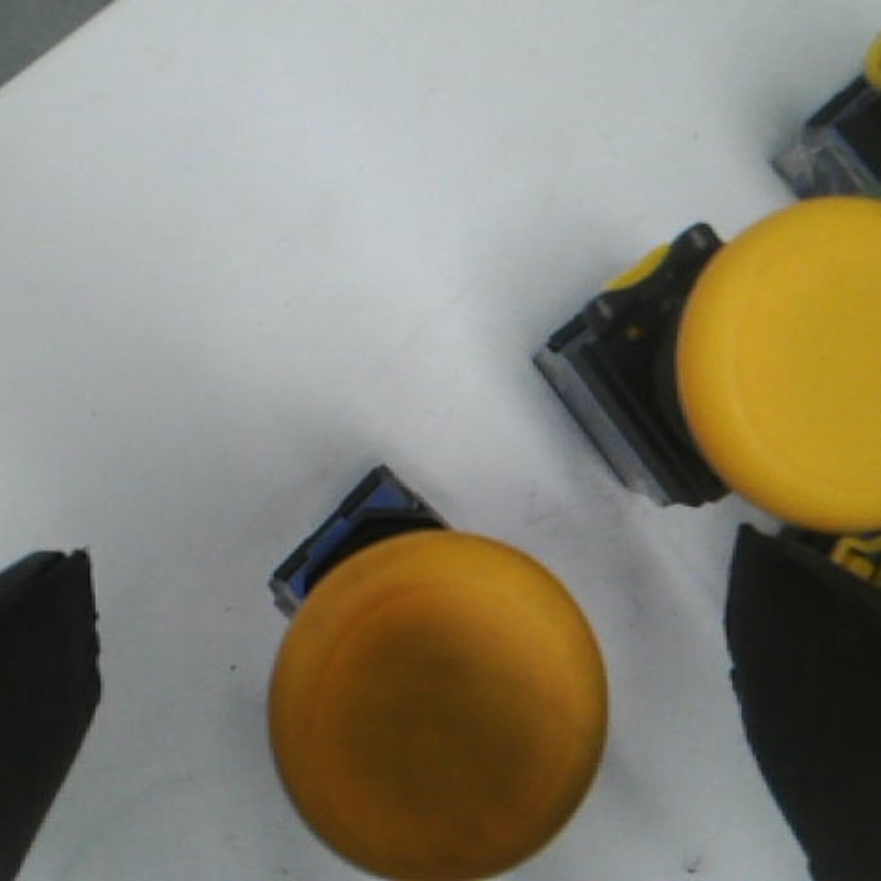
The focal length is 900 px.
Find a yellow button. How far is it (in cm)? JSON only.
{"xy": [439, 678], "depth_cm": 9.9}
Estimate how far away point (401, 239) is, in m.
0.175
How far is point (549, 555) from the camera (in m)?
0.177
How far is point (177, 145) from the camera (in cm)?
17.2
